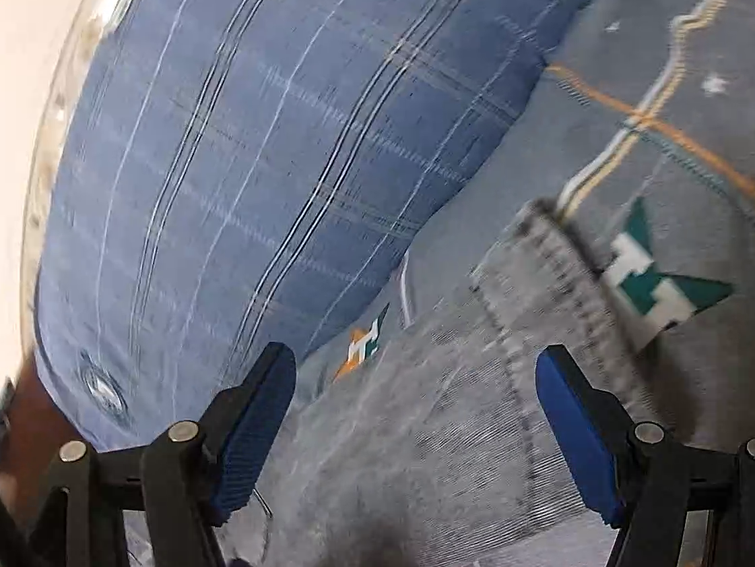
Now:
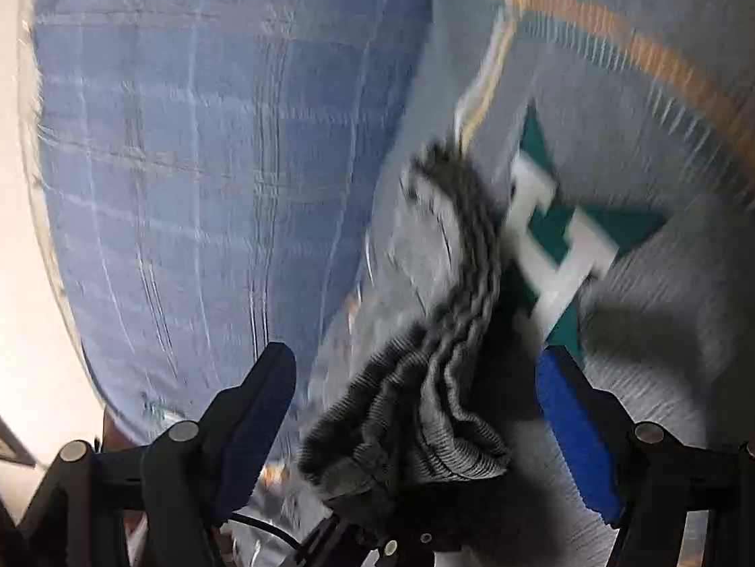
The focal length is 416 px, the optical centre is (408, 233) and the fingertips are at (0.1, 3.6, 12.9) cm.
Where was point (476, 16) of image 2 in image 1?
[595, 117]
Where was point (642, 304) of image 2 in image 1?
[707, 348]
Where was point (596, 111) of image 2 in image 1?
[695, 216]
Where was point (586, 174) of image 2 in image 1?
[679, 258]
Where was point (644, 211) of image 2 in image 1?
[719, 287]
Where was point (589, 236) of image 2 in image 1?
[673, 298]
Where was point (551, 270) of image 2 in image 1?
[636, 317]
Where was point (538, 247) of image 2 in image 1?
[627, 299]
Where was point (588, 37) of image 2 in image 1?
[698, 165]
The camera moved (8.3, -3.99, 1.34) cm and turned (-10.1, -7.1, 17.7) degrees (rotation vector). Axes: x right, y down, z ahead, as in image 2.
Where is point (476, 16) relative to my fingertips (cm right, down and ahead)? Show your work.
Same point in image 1: (595, 117)
Lens distortion: too large to triangulate
Depth ≈ 21.2 cm
Right of the camera ≈ 3.9 cm
Down from the camera ≈ -12.4 cm
From the fingertips = (right, down, depth) - fingertips = (3.9, -12.4, 21.2) - (0.1, 3.6, 12.9) = (3.8, -16.0, 8.3) cm
Is that point where the fingertips would close? no
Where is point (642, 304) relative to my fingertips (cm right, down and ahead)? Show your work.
Same point in image 1: (707, 348)
Lens distortion: too large to triangulate
Depth ≈ 12.0 cm
Right of the camera ≈ 7.7 cm
Down from the camera ≈ 2.3 cm
From the fingertips = (right, down, depth) - fingertips = (7.7, 2.3, 12.0) - (0.1, 3.6, 12.9) = (7.6, -1.3, -0.9) cm
Is that point where the fingertips would close? no
